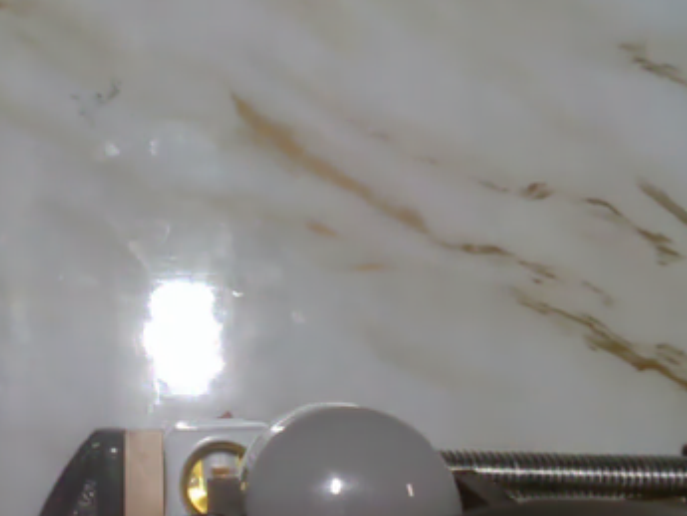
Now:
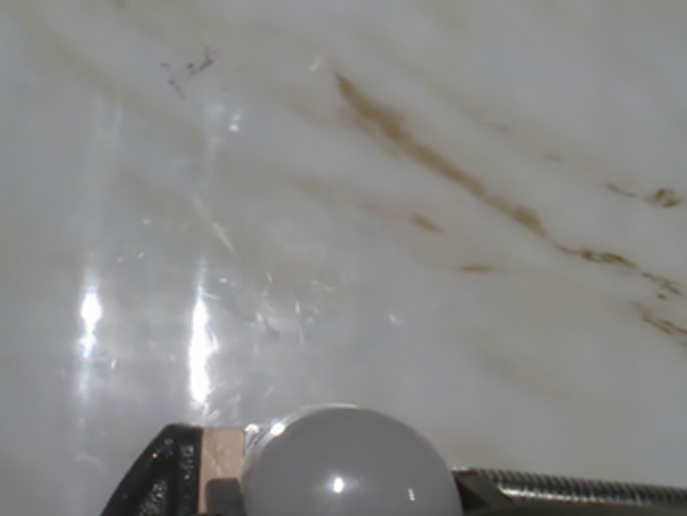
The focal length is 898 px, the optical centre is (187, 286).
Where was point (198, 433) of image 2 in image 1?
[121, 436]
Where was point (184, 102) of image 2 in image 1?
[95, 131]
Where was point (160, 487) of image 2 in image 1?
[91, 487]
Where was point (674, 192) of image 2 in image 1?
[545, 185]
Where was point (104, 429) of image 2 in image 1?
[39, 437]
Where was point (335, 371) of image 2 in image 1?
[246, 369]
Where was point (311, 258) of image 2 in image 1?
[219, 267]
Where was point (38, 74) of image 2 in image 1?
out of view
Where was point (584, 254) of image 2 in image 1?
[465, 247]
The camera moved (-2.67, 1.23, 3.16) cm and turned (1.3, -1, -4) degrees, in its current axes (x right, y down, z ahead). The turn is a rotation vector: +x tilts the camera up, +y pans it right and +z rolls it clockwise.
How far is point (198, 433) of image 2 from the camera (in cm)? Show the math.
In image 1: (121, 436)
Lens distortion: small
Corrected for the turn = (121, 436) rotated by (-1.3, 1, 4) degrees = (125, 452)
Shift in x = 125 - 198 = -73 px
Pixels from centre = 125 - 187 = -62 px
Depth = (focal length · move right - pixels from centre · move ahead) / shift = (898 · (-2.67) - (-62) · 3.16) / (-73) = (-2397.66 - (-195.92)) / (-73) = -2201.74 / (-73) = 30.2 cm
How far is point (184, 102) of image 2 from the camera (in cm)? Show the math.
In image 1: (95, 131)
Lens distortion: small
Corrected for the turn = (95, 131) rotated by (-1.3, 1, 4) degrees = (121, 147)
Shift in x = 121 - 184 = -63 px
Pixels from centre = 121 - 187 = -66 px
Depth = (focal length · move right - pixels from centre · move ahead) / shift = (898 · (-2.67) - (-66) · 3.16) / (-63) = (-2397.66 - (-208.56)) / (-63) = -2189.1 / (-63) = 34.7 cm
